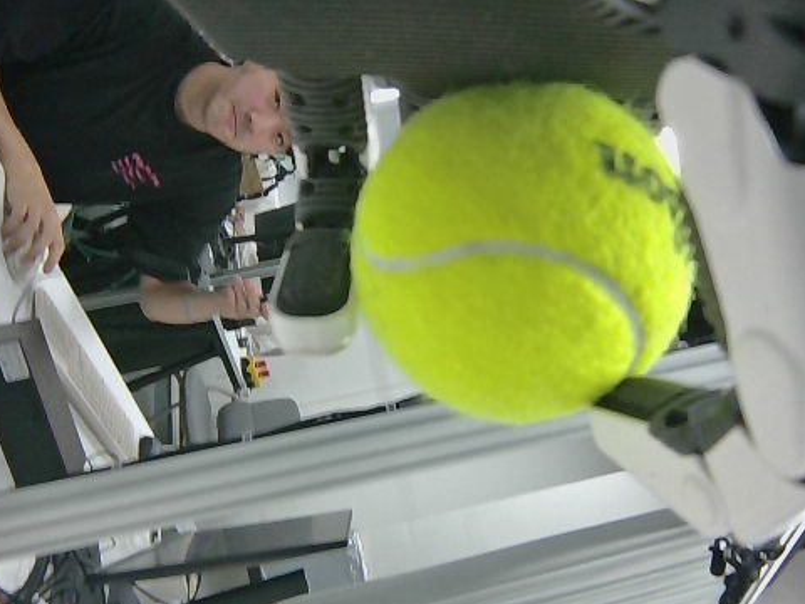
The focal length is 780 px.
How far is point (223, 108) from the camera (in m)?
1.273
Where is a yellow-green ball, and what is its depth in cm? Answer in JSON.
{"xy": [524, 249], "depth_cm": 10.3}
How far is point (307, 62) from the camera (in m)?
0.103
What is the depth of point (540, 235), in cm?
10.3
